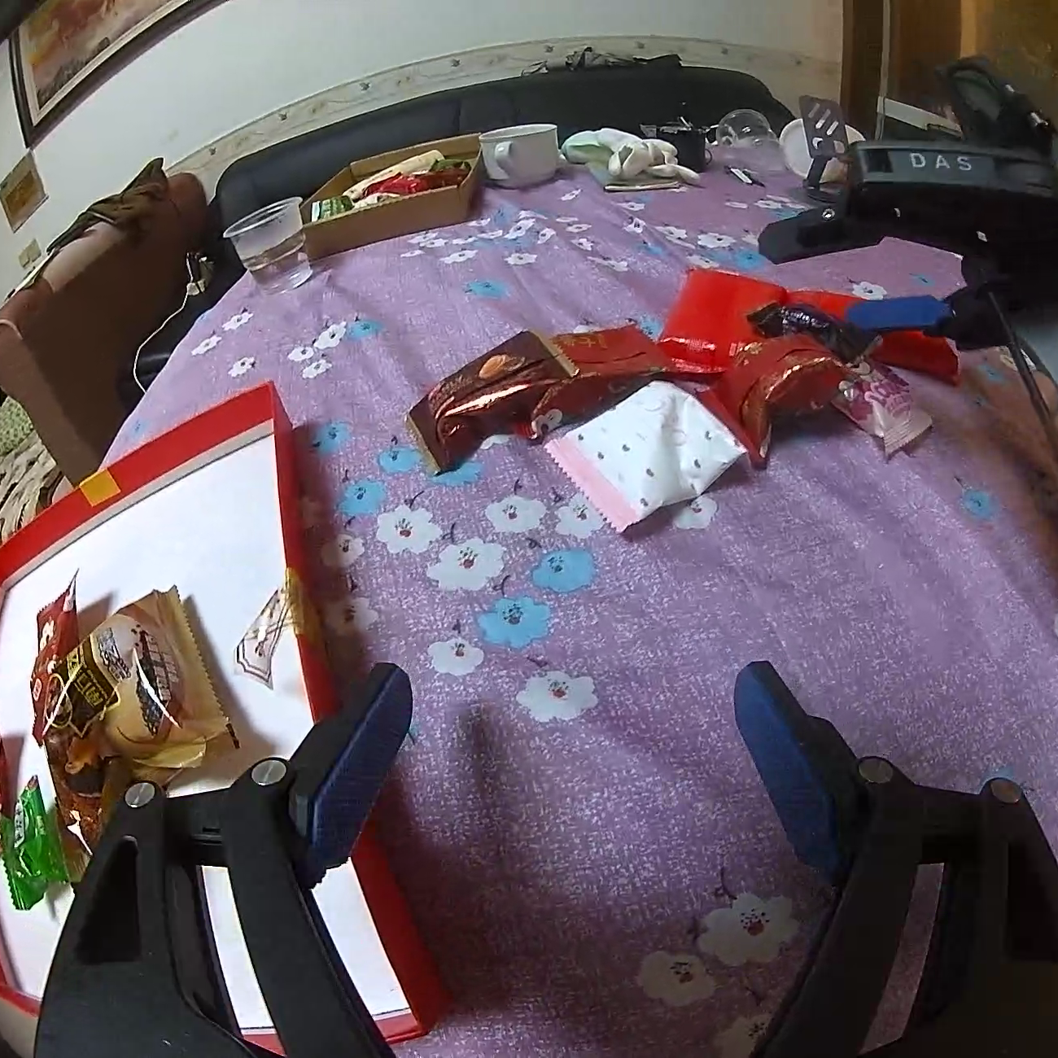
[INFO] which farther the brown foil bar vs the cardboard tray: cardboard tray
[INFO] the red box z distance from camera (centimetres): 16.2
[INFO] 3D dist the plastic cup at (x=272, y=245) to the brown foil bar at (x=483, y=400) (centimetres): 31.2
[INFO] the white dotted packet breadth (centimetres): 5.6
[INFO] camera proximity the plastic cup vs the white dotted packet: white dotted packet
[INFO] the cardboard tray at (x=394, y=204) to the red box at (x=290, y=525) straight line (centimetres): 36.1
